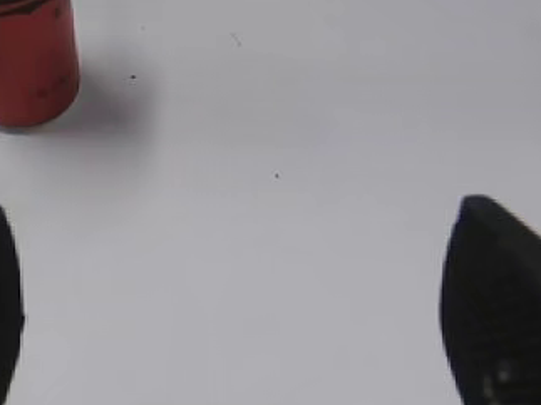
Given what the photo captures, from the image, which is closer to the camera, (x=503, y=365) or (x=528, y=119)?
(x=503, y=365)

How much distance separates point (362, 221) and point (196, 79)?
11.1 cm

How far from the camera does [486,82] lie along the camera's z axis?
420 mm

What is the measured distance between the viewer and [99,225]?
0.362m

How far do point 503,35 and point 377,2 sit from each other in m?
0.069

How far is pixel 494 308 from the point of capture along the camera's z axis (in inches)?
4.18

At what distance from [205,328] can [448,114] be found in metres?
0.162

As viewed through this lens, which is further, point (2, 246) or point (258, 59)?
point (258, 59)

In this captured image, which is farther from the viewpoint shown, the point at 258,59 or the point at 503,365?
the point at 258,59

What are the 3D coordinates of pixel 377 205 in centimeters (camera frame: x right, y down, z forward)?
(4.9, 0.1, 37.8)

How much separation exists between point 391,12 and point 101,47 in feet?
0.516

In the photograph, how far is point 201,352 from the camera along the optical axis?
1.104ft

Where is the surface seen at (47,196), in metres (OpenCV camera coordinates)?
(-0.100, -0.003, 0.368)

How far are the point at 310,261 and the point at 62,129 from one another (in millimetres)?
133

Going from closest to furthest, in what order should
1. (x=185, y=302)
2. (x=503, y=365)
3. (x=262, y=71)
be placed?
1. (x=503, y=365)
2. (x=185, y=302)
3. (x=262, y=71)

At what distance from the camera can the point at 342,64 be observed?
0.419m

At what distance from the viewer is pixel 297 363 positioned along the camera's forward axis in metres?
0.337

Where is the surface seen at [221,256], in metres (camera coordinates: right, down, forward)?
(-0.021, 0.023, 0.359)

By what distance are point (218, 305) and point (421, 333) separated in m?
0.084

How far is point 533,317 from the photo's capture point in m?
0.096

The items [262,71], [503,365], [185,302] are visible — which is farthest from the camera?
[262,71]

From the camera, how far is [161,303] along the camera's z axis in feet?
1.134

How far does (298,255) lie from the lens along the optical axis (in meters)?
0.362
